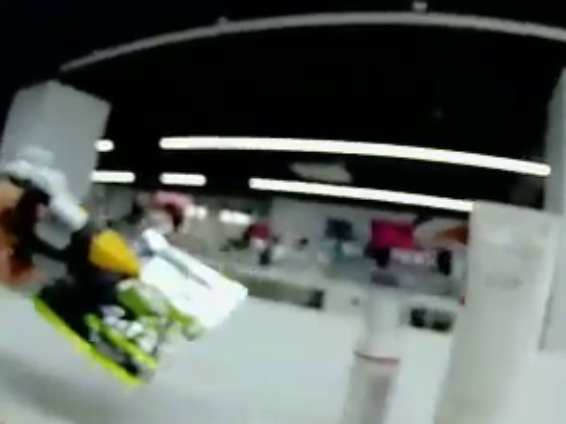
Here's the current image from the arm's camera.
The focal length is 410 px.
**Question:** Roughly how far is the point at (60,352) from the point at (208,181) in the actual scene? Roughly is fine. Reply in plain English.
**Answer:** Measured point to point, the point at (60,352) and the point at (208,181) are 476 centimetres apart.

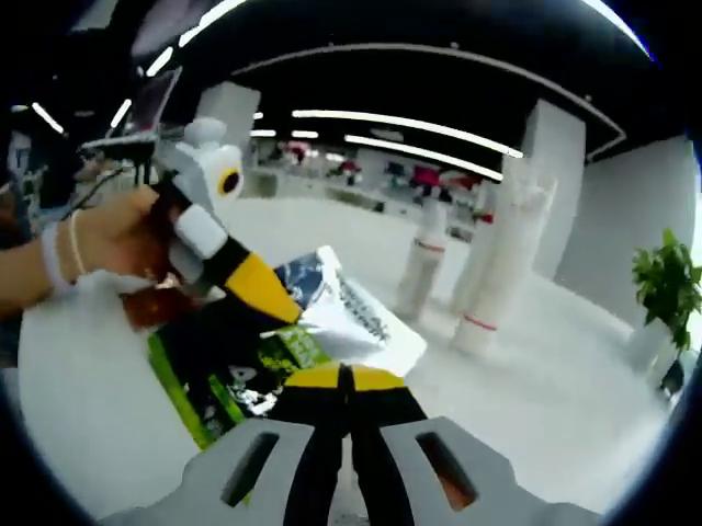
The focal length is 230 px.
**Question:** Roughly how far is the point at (531,320) from the point at (317,186) in the actual scene? Roughly is fine. Reply in plain English.
**Answer:** Measured point to point, the point at (531,320) and the point at (317,186) are 276 centimetres apart.

